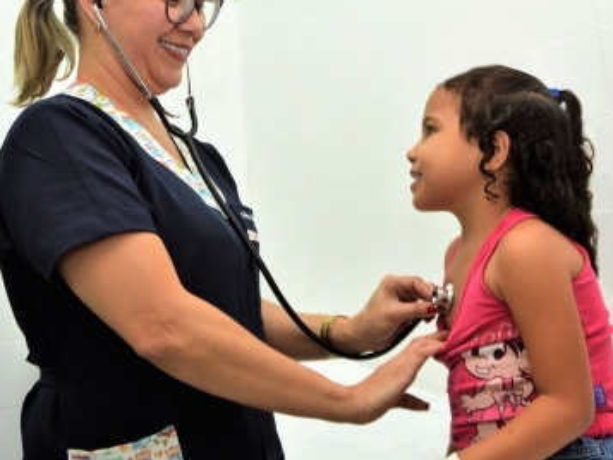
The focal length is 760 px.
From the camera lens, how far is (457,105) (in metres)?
1.32

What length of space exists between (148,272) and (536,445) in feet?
1.90

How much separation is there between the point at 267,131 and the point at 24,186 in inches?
89.1

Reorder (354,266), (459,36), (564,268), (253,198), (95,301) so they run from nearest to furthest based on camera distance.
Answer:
(95,301), (564,268), (459,36), (354,266), (253,198)

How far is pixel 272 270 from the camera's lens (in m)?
3.21

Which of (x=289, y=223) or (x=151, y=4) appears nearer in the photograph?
(x=151, y=4)

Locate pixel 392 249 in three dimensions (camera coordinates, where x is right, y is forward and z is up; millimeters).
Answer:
(287, 2543, -65)

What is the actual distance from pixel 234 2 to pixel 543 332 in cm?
264

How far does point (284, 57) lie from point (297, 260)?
2.68ft

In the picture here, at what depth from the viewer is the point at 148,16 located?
3.79 ft

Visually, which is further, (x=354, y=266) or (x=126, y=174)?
(x=354, y=266)

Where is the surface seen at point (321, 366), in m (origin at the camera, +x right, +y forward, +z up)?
(0.05, 2.45, -0.43)

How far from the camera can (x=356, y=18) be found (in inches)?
105

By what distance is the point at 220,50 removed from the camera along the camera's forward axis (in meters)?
3.30

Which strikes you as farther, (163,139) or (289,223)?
(289,223)

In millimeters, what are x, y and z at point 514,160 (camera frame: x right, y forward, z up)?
(349, 1261, 117)

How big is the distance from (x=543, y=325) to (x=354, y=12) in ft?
6.00

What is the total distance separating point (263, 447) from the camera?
44.4 inches

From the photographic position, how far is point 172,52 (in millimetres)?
1200

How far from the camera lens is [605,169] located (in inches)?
72.9

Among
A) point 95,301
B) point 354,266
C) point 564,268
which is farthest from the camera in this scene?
point 354,266

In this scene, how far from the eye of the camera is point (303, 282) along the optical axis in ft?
9.89

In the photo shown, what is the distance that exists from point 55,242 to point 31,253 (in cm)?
5
